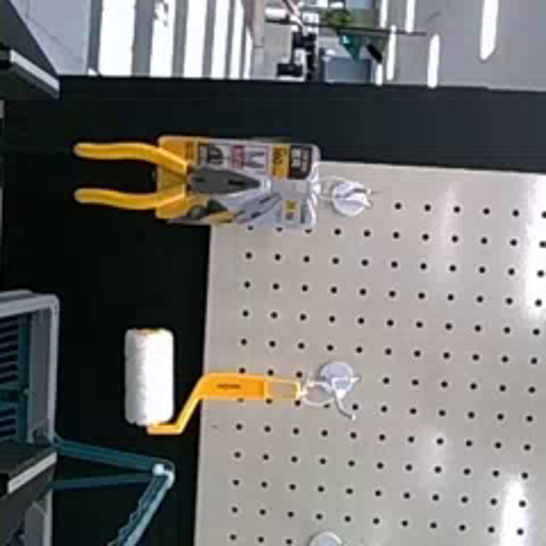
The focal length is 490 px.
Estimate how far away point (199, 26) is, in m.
2.04
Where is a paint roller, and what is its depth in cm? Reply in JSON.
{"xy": [149, 344], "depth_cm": 43.5}
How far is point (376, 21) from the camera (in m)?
3.06
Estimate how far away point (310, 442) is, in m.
0.50
